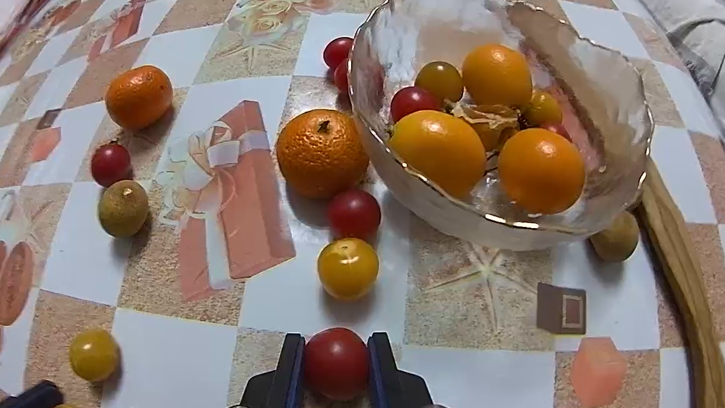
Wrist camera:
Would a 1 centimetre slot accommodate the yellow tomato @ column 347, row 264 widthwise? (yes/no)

No

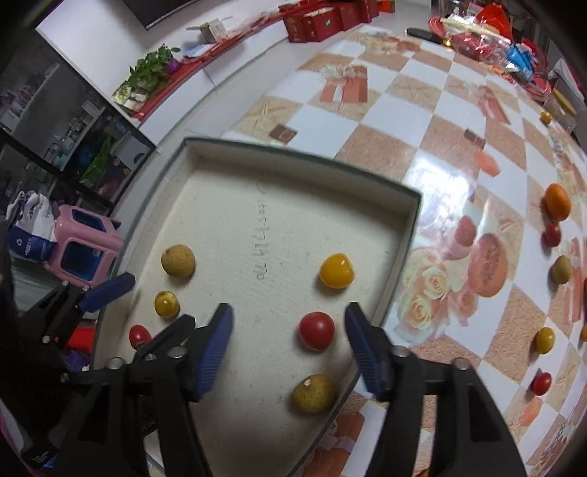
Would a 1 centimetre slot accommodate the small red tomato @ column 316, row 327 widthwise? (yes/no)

No

